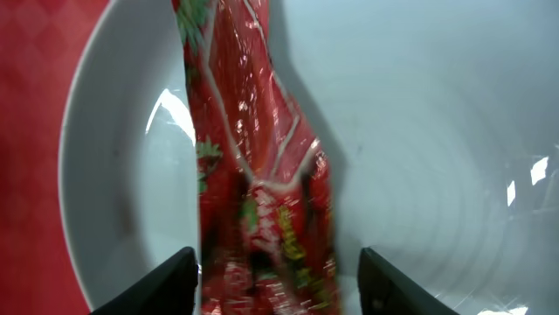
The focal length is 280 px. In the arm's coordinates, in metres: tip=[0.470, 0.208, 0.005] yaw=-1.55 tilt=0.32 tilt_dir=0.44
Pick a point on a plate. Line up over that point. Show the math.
Plate: pixel (420, 79)
Where the gripper would land: (276, 261)
Offset right in the picture: about 0.042 m
Offset up in the picture: about 0.058 m
Picture right, in the arm's axes = (cos(yaw), sin(yaw)) = (cos(-1.55), sin(-1.55)) = (0.021, -1.000)
Picture up, in the arm's axes = (-sin(yaw), cos(yaw)) = (1.000, 0.021)
Move = offset right * picture right + offset up * picture up = 0.042 * (0.021, -1.000) + 0.058 * (1.000, 0.021) = (0.059, -0.041) m
Target = tip + move = (0.470, 0.208) + (0.059, -0.041) = (0.529, 0.167) m
Length of the move = sqrt(0.059^2 + (-0.041)^2) = 0.072 m
Lined up already (within 0.02 m)? 0.072 >= 0.02, so no
